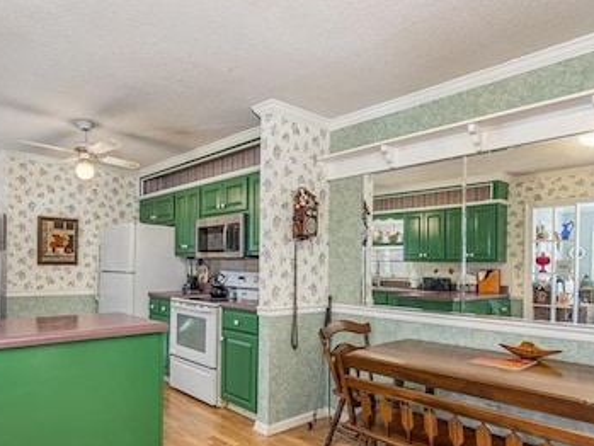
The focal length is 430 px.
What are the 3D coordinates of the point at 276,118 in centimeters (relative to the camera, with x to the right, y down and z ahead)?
(-19, -77, 335)

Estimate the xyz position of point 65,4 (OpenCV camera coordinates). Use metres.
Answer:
(-1.11, -1.02, 2.03)

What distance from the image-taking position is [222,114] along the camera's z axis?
3549 mm

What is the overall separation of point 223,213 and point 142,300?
135cm

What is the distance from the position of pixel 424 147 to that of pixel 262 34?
1390 millimetres

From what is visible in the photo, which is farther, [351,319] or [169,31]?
[351,319]

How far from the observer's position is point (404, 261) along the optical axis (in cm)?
327

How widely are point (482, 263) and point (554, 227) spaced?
1.42 ft

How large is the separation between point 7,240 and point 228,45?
3.43 meters

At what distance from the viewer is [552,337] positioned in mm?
2504

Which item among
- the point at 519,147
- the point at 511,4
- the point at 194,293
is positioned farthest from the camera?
the point at 194,293

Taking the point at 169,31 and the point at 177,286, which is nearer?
the point at 169,31

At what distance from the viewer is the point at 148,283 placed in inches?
176

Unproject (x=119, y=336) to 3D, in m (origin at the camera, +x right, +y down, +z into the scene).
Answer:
(-0.86, 0.55, 1.92)

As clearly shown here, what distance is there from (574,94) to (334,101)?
1.46 meters

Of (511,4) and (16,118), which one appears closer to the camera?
(511,4)

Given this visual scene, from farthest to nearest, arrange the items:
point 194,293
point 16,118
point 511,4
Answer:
point 194,293 → point 16,118 → point 511,4

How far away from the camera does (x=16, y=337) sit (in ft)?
5.27

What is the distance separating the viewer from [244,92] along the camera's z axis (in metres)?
3.11

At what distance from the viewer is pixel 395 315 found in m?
3.18

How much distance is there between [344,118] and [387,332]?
174cm

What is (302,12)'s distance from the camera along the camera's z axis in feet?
7.19

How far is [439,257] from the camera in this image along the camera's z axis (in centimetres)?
309
